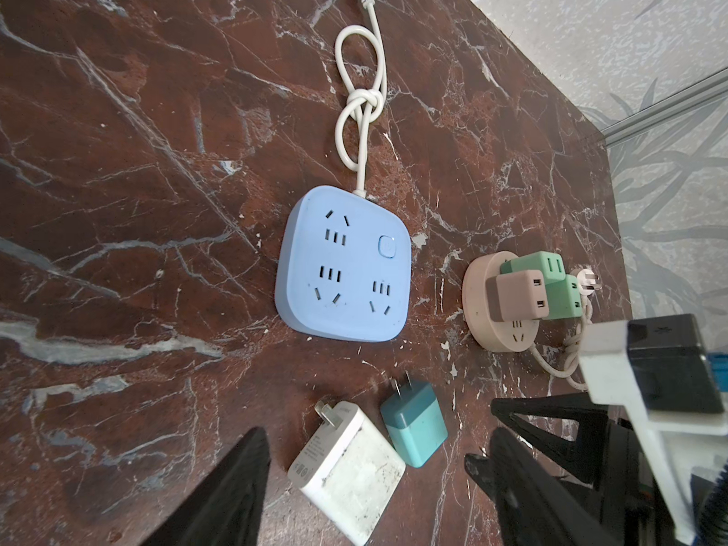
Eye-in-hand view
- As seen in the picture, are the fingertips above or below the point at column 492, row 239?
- Below.
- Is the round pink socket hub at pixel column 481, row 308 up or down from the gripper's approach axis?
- Down.
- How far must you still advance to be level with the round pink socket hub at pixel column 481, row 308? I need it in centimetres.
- Approximately 19.3 centimeters.
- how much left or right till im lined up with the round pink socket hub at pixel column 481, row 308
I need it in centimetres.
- Right: 10.1 centimeters.
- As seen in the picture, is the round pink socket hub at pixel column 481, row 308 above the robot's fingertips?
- Yes.
